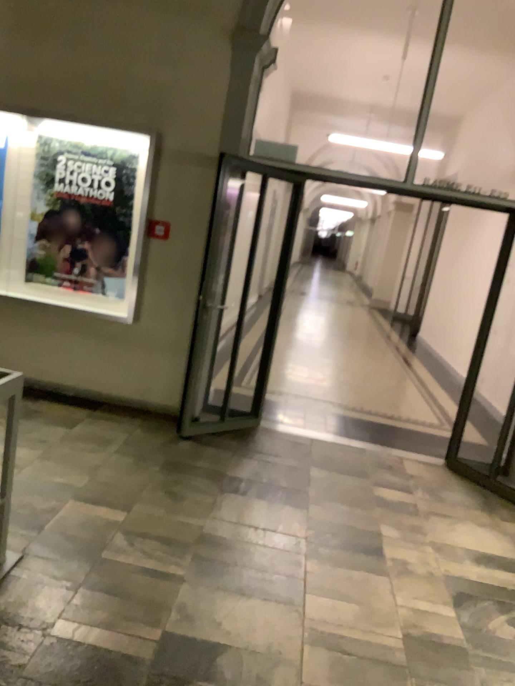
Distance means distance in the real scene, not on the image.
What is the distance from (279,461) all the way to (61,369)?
2.00 meters

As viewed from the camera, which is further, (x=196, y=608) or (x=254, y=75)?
(x=254, y=75)

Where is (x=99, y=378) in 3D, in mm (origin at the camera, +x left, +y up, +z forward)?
(1317, -355, 4824)

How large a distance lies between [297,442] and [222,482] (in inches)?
42.5

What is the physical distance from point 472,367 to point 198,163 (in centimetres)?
268

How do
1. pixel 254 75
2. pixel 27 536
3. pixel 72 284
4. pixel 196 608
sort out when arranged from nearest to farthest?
pixel 196 608
pixel 27 536
pixel 254 75
pixel 72 284

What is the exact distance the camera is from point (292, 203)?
4.78 metres

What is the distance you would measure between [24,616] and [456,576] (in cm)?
220

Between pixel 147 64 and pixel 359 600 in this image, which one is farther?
pixel 147 64

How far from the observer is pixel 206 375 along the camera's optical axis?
14.4 feet

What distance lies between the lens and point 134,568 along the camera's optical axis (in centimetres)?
271

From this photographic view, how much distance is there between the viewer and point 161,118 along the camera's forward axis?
173 inches

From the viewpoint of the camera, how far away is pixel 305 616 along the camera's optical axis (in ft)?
8.55

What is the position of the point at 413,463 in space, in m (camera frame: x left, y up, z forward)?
(-1.26, -1.03, 4.64)

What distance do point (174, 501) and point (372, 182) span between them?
279 cm

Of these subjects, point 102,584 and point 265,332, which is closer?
point 102,584

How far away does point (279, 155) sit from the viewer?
4.88 meters

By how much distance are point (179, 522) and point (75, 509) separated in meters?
0.57

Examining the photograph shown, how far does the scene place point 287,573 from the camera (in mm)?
2895

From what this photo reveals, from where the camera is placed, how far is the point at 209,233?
4.38 meters

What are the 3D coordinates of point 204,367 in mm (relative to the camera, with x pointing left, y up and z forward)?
(398, -239, 4348)

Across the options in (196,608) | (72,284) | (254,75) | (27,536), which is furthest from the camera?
(72,284)

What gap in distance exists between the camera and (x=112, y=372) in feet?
15.8
